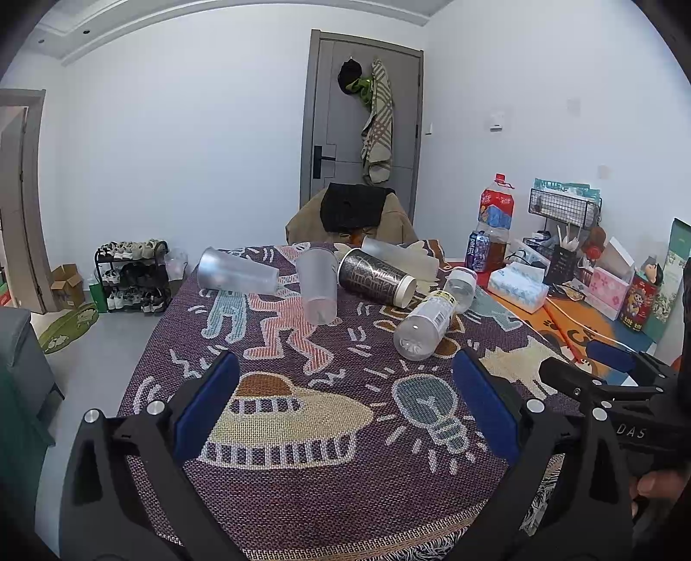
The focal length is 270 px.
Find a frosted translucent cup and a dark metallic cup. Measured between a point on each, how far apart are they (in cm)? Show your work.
Frosted translucent cup: pixel (315, 266), depth ≈ 49.2 cm
Dark metallic cup: pixel (366, 275), depth ≈ 49.5 cm
Offset in the image plane ≈ 9.5 cm
Depth offset = 49.5 − 49.2 = 0.3 cm
Distance = √(offset in the image plane² + depth offset²) = √(9.5² + 0.3²) = 9.5 cm
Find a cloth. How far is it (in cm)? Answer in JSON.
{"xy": [378, 133], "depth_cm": 162.6}
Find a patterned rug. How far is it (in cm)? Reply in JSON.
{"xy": [327, 456], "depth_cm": 21.6}
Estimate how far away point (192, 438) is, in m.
0.06
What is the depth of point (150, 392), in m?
0.23
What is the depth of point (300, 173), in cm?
176.4
